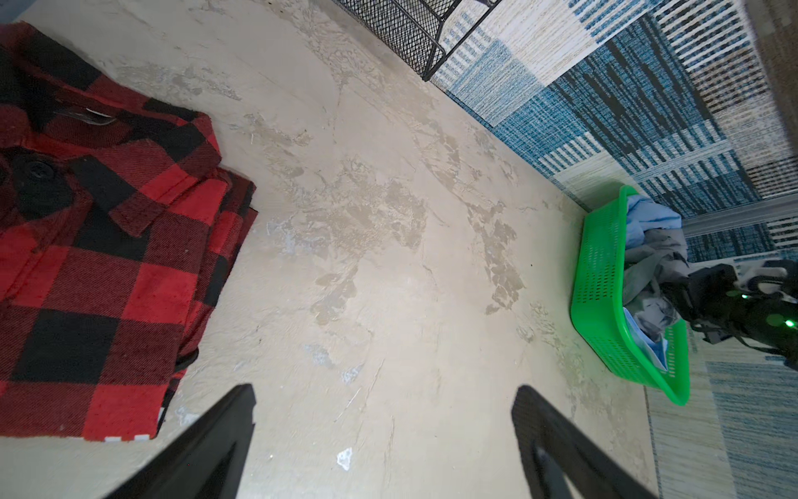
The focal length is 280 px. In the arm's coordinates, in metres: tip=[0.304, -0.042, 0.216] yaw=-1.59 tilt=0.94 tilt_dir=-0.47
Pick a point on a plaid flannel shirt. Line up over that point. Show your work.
Plaid flannel shirt: pixel (126, 215)
Going straight down, the gripper lands at: (266, 371)
Gap right in the picture ~ -0.113 m
Gap up in the picture ~ 0.099 m
Picture right, in the arm's axes = (cos(yaw), sin(yaw)) = (cos(-1.59), sin(-1.59)) = (-0.019, -1.000)
Picture up, in the arm's axes = (-sin(yaw), cos(yaw)) = (1.000, -0.019)
Move = gap right * picture right + gap up * picture up = -0.113 * (-0.019, -1.000) + 0.099 * (1.000, -0.019) = (0.101, 0.111) m
Goal = tip + move = (0.304, -0.042) + (0.101, 0.111) = (0.405, 0.069) m
Distance to move = sqrt(0.101**2 + 0.111**2) = 0.150 m
Lined up before the move (within 0.02 m)? 0.150 >= 0.02, so no
